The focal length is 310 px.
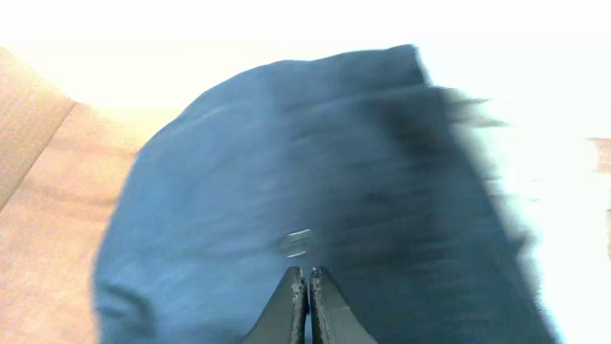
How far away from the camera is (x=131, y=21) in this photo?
0.27 m

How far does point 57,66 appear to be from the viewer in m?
0.36

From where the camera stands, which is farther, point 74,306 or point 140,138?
point 140,138

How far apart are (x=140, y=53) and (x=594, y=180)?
413mm

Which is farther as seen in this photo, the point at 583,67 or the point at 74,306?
the point at 74,306

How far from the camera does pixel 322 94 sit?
24.1cm

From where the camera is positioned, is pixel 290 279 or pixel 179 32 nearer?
pixel 290 279

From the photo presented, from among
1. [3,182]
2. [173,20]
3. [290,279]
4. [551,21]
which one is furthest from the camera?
[3,182]

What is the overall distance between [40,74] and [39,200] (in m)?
0.15

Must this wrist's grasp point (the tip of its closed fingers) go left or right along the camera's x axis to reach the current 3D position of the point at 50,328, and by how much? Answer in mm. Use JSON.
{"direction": "left", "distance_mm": 238}

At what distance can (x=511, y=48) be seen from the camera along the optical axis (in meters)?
0.20

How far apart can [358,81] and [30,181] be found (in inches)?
16.45

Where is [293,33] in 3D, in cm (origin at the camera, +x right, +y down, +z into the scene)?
(-1.1, -10.8, 24.2)

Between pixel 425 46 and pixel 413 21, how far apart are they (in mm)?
21

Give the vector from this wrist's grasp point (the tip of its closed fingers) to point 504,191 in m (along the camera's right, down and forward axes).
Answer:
(0.128, -0.022, 0.103)

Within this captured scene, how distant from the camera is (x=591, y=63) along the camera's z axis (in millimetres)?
194

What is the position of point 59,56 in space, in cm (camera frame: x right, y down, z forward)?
(-28.0, -13.0, 34.6)

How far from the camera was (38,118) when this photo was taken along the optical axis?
38.6 cm

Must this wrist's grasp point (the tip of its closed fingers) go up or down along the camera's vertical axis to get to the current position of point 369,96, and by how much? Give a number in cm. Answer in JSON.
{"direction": "up", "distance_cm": 9.0}

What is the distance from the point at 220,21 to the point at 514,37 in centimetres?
21.3

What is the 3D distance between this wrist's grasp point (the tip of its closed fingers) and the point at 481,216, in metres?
0.14

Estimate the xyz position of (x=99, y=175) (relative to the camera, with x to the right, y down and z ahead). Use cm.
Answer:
(-24.5, 0.3, 36.1)

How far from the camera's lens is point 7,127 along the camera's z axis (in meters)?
0.36

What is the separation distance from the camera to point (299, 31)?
237 millimetres

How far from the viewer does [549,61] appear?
7.88 inches

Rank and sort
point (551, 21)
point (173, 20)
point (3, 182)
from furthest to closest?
point (3, 182) > point (173, 20) > point (551, 21)
